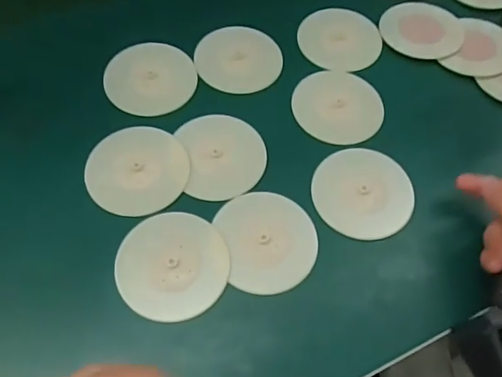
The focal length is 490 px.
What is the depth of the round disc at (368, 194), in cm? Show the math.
Endpoints: (311, 195), (414, 195)
Real size ≈ 8.9 cm
Size in the image = 414 − 311 = 103 px
Depth = focal length × real size ÷ size in the image = 490 × 8.9 ÷ 103 = 42.3 cm
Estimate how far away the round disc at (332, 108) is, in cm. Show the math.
Endpoints: (291, 107), (384, 107)
Real size ≈ 8.9 cm
Size in the image = 384 − 291 = 93 px
Depth = focal length × real size ÷ size in the image = 490 × 8.9 ÷ 93 = 46.9 cm
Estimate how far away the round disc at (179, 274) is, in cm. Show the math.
Endpoints: (114, 266), (229, 266)
Real size ≈ 8.9 cm
Size in the image = 229 − 114 = 115 px
Depth = focal length × real size ÷ size in the image = 490 × 8.9 ÷ 115 = 37.9 cm
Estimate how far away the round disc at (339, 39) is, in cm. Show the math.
Endpoints: (296, 38), (381, 39)
Real size ≈ 8.8 cm
Size in the image = √((381 − 296)² + (39 − 38)²) = 85 px
Depth = focal length × real size ÷ size in the image = 490 × 8.8 ÷ 85 = 50.7 cm
